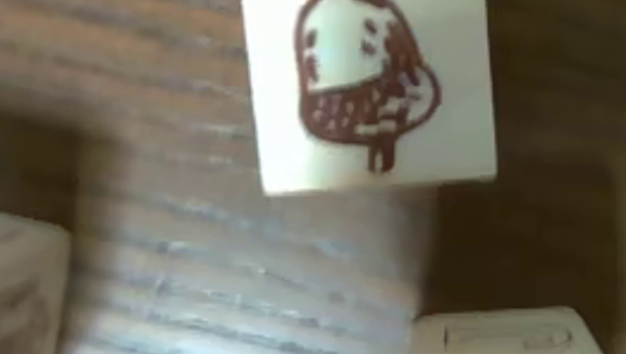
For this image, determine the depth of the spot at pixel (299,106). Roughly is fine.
0.10 m
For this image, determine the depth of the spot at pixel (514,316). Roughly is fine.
0.13 m
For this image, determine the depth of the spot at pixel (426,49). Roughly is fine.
0.09 m
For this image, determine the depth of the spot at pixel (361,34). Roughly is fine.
0.10 m
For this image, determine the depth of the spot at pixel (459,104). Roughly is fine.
0.09 m
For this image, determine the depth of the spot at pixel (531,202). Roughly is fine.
0.13 m
